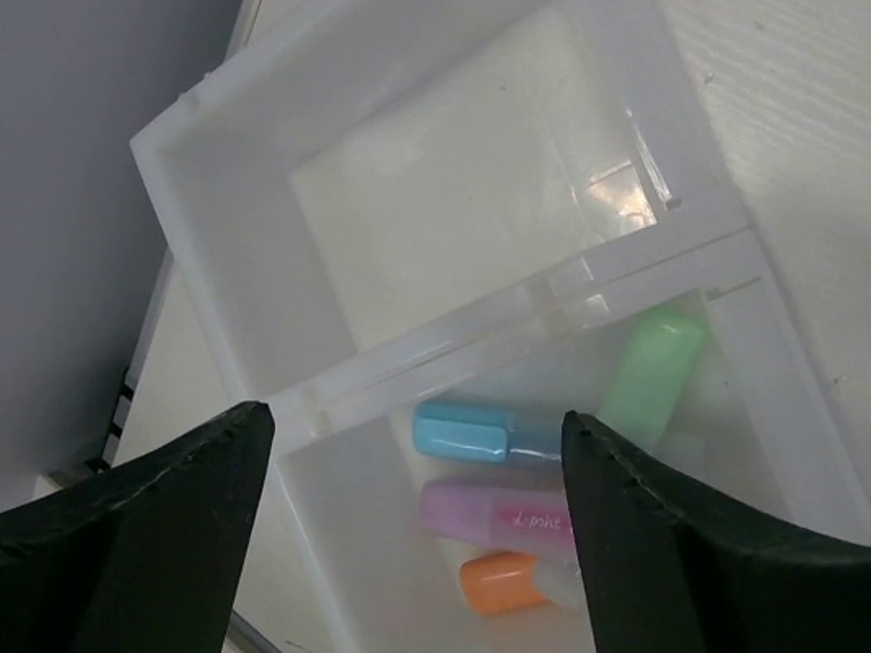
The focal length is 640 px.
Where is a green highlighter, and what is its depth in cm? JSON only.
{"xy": [663, 349], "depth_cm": 21.7}
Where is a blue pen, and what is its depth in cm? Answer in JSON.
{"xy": [468, 433], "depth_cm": 25.9}
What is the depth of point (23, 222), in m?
0.30
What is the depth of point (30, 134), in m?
0.29
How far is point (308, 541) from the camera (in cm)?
23.1
